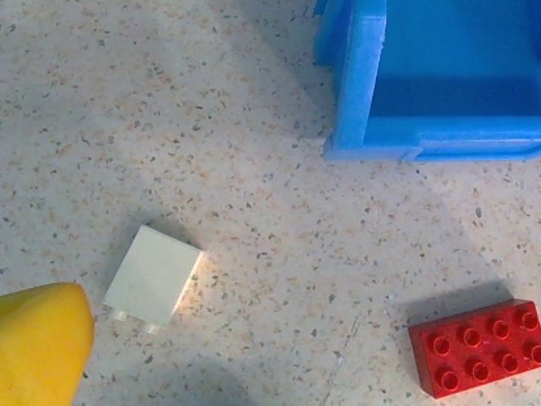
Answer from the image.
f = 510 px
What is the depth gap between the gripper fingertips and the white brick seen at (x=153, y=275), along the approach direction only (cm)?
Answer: 11.0 cm
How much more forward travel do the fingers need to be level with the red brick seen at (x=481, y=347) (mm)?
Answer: 107 mm
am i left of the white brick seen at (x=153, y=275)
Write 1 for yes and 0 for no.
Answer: 0
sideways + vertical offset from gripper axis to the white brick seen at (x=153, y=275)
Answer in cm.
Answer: Left: 8.7 cm, down: 9.5 cm
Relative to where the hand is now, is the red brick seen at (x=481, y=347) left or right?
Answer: Right
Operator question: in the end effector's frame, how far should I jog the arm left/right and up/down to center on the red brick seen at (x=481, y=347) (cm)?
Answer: Right: 6.9 cm, down: 13.7 cm
